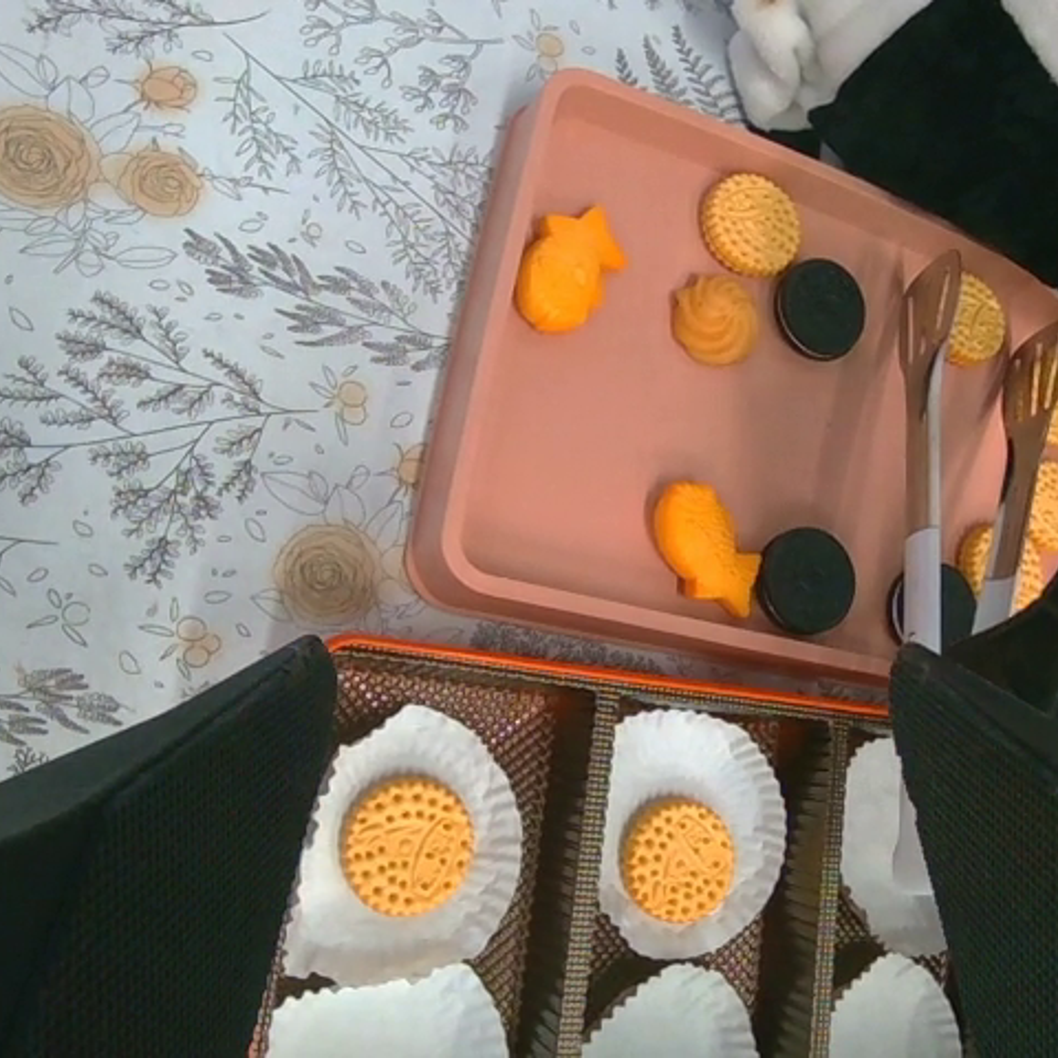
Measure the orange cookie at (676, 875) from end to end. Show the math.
Physical size ≈ 4.8 cm
Endpoints: (676, 799), (676, 922)
Size in pixels = 922 - 799 = 123 px
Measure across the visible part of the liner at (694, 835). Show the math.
Physical size ≈ 9.6 cm
Endpoints: (684, 958), (705, 716)
Size in pixels = sqrt((705 - 684)^2 + (958 - 716)^2) = 243 px
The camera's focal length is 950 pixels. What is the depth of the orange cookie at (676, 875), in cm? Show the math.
Depth = focal length * physical size / size in pixels = 950 * 4.8 / 123 = 37.1 cm
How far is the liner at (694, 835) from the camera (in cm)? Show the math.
Depth = focal length * physical size / size in pixels = 950 * 9.6 / 243 = 37.5 cm
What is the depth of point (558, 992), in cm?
32.9
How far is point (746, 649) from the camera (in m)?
0.385
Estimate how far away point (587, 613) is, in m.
0.358
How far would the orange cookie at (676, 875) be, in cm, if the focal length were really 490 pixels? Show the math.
Depth = focal length * physical size / size in pixels = 490 * 4.8 / 123 = 19.1 cm
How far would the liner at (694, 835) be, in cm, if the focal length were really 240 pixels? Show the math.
Depth = focal length * physical size / size in pixels = 240 * 9.6 / 243 = 9.5 cm
